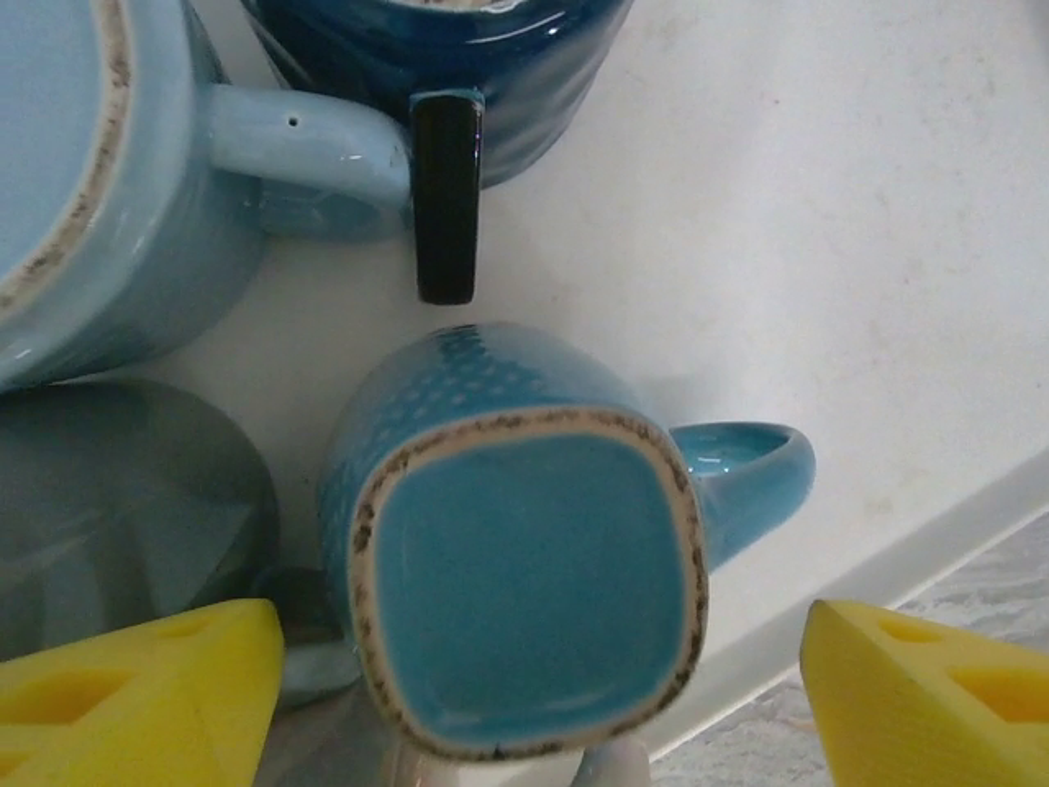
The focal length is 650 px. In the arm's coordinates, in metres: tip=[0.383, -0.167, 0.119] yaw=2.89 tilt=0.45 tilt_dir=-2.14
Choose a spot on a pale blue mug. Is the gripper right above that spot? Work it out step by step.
Pale blue mug: at (99, 181)
Going straight down, the gripper lands at: (541, 636)
Offset right in the image: about -0.065 m
Offset up in the image: about 0.067 m
Image right, in the arm's axes = (cos(yaw), sin(yaw)) = (cos(2.89), sin(2.89)) = (-0.969, 0.249)
Image up, in the arm's axes = (-sin(yaw), cos(yaw)) = (-0.249, -0.969)
Move = offset right * image right + offset up * image up = -0.065 * (-0.969, 0.249) + 0.067 * (-0.249, -0.969) = (0.046, -0.081) m
Goal = tip + move = (0.383, -0.167) + (0.046, -0.081) = (0.429, -0.248) m
Length of the move = sqrt(0.046^2 + (-0.081)^2) = 0.093 m
Lined up (within 0.02 m)? 0.093 >= 0.02, so no
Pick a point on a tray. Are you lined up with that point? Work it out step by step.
Tray: at (853, 246)
Going straight down, the gripper lands at: (541, 636)
Offset right in the image: about 0.116 m
Offset up in the image: about 0.080 m
Image right, in the arm's axes = (cos(yaw), sin(yaw)) = (cos(2.89), sin(2.89)) = (-0.969, 0.249)
Image up, in the arm's axes = (-sin(yaw), cos(yaw)) = (-0.249, -0.969)
Move = offset right * image right + offset up * image up = 0.116 * (-0.969, 0.249) + 0.080 * (-0.249, -0.969) = (-0.132, -0.049) m
Goal = tip + move = (0.383, -0.167) + (-0.132, -0.049) = (0.251, -0.216) m
Length of the move = sqrt((-0.132)^2 + (-0.049)^2) = 0.141 m
Lined up (within 0.02 m)? 0.141 >= 0.02, so no
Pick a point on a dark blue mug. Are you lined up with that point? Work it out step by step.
Dark blue mug: at (443, 50)
Going straight down, the gripper lands at: (541, 636)
Offset right in the image: about -0.014 m
Offset up in the image: about 0.091 m
Image right, in the arm's axes = (cos(yaw), sin(yaw)) = (cos(2.89), sin(2.89)) = (-0.969, 0.249)
Image up, in the arm's axes = (-sin(yaw), cos(yaw)) = (-0.249, -0.969)
Move = offset right * image right + offset up * image up = -0.014 * (-0.969, 0.249) + 0.091 * (-0.249, -0.969) = (-0.009, -0.092) m
Goal = tip + move = (0.383, -0.167) + (-0.009, -0.092) = (0.374, -0.259) m
Length of the move = sqrt((-0.009)^2 + (-0.092)^2) = 0.092 m
Lined up (within 0.02 m)? 0.092 >= 0.02, so no
